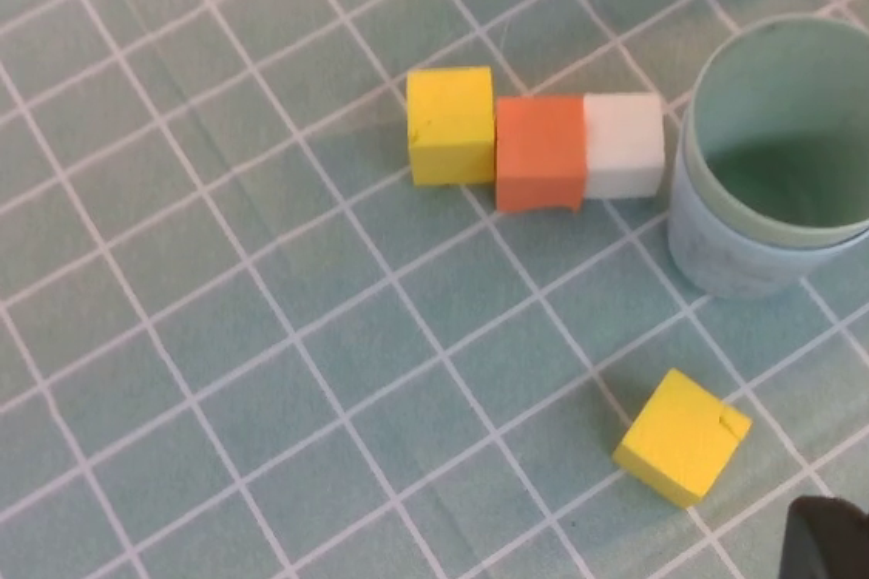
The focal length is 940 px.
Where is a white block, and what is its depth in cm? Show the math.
Pixel: (625, 141)
Endpoints: (623, 95), (625, 198)
Apparent size = sqrt((625 - 623)^2 + (198 - 95)^2) = 103 px
Actual size: about 4.3 cm
Distance = focal length * actual size / apparent size = 940 * 4.3 / 103 = 39.2 cm
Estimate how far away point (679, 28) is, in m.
0.436
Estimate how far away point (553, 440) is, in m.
0.378
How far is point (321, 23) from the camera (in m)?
0.443
